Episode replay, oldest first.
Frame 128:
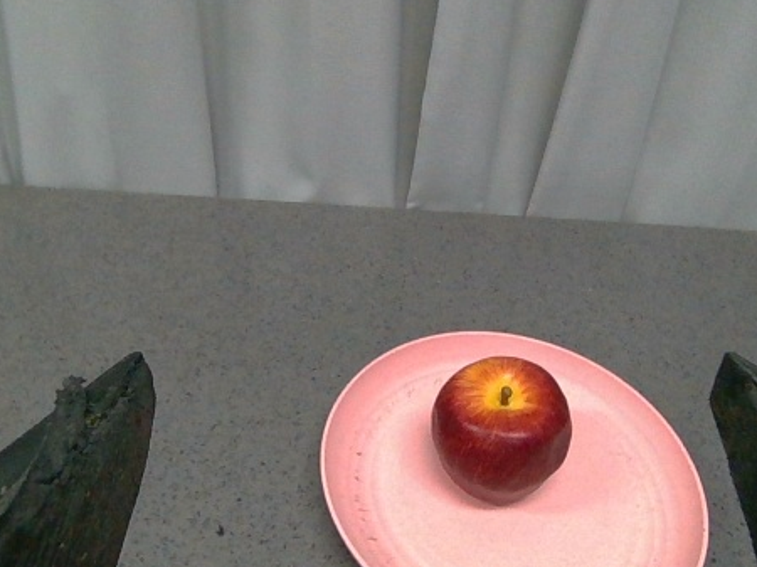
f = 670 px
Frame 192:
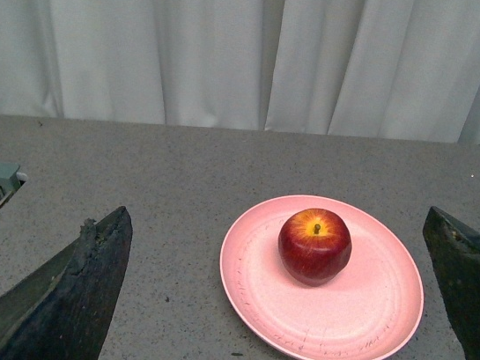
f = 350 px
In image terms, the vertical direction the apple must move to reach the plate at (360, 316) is down.
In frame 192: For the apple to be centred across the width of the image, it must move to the left.
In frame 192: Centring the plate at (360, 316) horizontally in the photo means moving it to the left.
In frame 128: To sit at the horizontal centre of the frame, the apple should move left.
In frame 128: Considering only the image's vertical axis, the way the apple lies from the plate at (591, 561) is up.
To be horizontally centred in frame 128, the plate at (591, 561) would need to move left.
